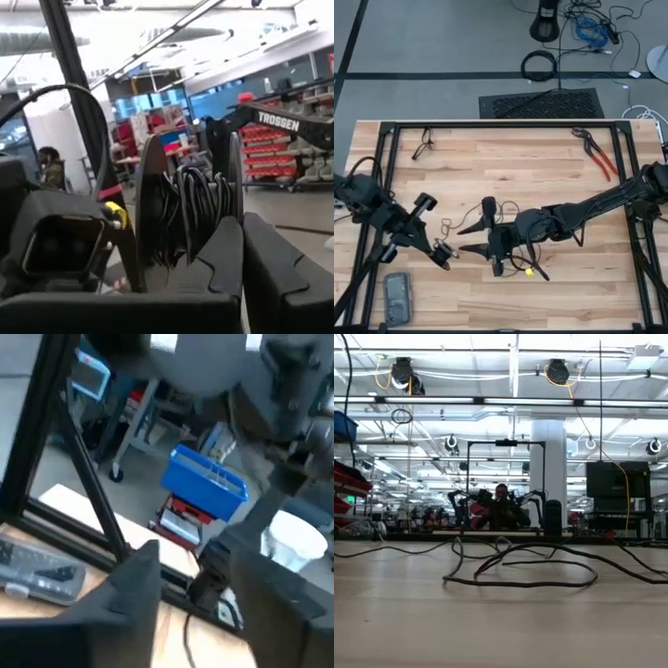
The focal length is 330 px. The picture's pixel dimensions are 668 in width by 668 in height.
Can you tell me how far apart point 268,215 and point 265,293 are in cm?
357.5

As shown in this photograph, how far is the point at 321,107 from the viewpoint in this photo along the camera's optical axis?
11.111 ft

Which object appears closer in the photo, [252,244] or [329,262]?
[252,244]

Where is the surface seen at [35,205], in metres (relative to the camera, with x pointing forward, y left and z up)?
(0.230, 0.086, -0.026)

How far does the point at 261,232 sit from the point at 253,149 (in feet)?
14.105

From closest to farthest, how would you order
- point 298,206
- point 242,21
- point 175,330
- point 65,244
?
point 175,330
point 65,244
point 298,206
point 242,21

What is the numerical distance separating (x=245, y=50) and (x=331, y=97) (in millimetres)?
2369

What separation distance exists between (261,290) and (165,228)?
63 millimetres

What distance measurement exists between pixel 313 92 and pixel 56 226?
12.281 ft

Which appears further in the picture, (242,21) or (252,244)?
(242,21)

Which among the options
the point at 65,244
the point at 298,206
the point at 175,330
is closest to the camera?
the point at 175,330

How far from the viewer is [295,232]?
9.314 ft

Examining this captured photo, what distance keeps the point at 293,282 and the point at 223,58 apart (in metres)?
5.646

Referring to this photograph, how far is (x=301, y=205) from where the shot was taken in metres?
3.440

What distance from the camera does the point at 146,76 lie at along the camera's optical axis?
214.83 inches

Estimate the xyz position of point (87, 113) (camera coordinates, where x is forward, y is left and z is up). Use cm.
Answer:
(71.1, 16.2, 11.1)

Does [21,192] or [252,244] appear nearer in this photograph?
[252,244]

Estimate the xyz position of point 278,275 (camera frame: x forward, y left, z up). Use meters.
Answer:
(0.063, -0.022, -0.022)

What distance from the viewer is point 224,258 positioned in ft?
0.229

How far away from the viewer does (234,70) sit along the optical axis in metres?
5.345

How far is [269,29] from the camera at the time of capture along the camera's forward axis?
204.32 inches

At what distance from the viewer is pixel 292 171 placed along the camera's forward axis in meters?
3.820

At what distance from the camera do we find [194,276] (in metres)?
0.063
